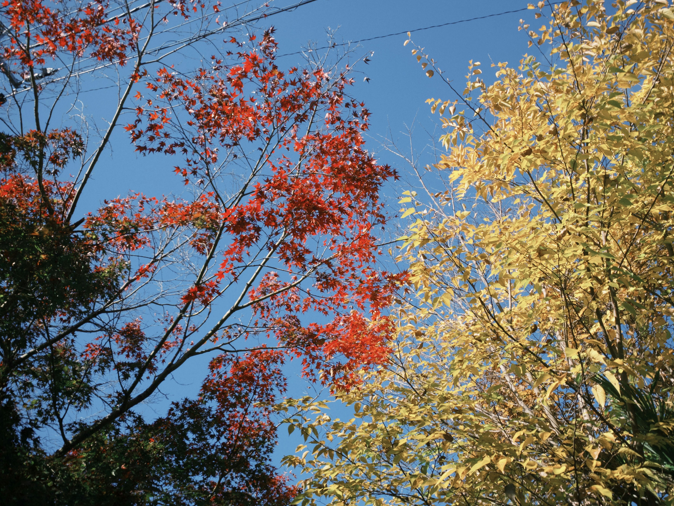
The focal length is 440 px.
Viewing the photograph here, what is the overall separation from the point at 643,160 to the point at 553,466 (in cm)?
217

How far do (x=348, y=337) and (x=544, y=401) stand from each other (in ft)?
11.4

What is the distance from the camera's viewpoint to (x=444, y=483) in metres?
3.10

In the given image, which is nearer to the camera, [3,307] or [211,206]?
[3,307]

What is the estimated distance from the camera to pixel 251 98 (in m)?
6.62

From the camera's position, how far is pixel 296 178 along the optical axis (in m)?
6.44

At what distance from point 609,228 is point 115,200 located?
702cm

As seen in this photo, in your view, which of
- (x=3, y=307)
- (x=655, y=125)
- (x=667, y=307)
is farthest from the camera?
(x=3, y=307)

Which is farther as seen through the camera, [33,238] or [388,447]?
[33,238]

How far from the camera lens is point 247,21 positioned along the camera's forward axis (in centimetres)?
670

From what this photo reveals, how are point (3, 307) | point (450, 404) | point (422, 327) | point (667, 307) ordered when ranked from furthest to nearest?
point (422, 327), point (3, 307), point (667, 307), point (450, 404)

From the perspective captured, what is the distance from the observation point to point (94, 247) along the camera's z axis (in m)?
6.09

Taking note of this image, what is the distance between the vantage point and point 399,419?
11.9 ft

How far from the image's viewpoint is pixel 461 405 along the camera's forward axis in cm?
370

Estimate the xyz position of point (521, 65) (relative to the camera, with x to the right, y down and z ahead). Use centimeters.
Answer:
(148, -149, 348)

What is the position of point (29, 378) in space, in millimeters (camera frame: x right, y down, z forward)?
(-3677, 1498, 5374)

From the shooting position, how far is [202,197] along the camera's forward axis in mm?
7049

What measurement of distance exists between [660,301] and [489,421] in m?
2.19

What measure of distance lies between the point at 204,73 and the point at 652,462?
269 inches

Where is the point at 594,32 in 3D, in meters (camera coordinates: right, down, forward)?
(2.11, -1.80, 3.56)

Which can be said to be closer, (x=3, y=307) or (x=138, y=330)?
(x=3, y=307)

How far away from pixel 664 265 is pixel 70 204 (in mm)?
7642

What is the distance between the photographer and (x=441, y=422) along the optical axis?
3.70 metres
